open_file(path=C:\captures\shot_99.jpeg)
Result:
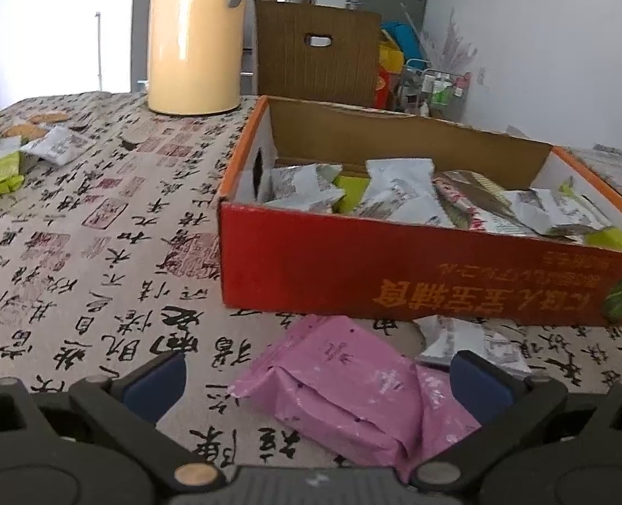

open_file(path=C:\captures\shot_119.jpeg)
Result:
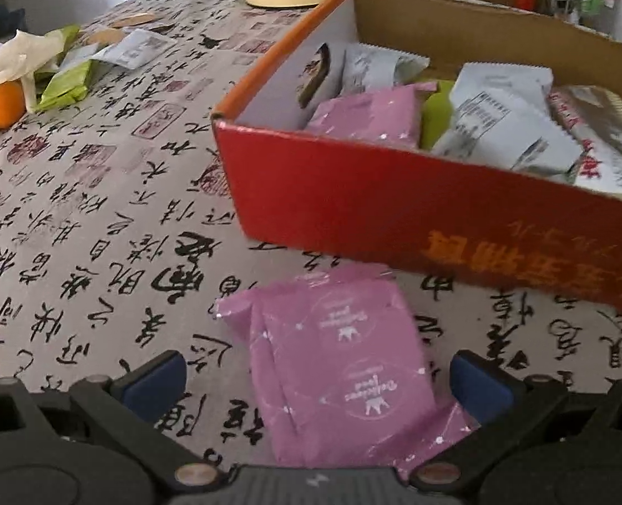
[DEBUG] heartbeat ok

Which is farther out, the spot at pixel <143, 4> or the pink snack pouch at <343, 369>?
the spot at pixel <143, 4>
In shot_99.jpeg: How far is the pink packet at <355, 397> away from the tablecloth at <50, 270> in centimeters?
~21.3 centimetres
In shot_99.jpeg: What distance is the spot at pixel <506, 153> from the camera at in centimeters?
~40.5 centimetres
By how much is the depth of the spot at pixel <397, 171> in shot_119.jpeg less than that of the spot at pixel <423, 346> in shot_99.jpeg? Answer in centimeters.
8.8 centimetres
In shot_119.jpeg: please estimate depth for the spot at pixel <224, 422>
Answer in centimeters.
~14.4 centimetres
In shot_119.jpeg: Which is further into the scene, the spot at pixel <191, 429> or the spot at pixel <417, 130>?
the spot at pixel <417, 130>
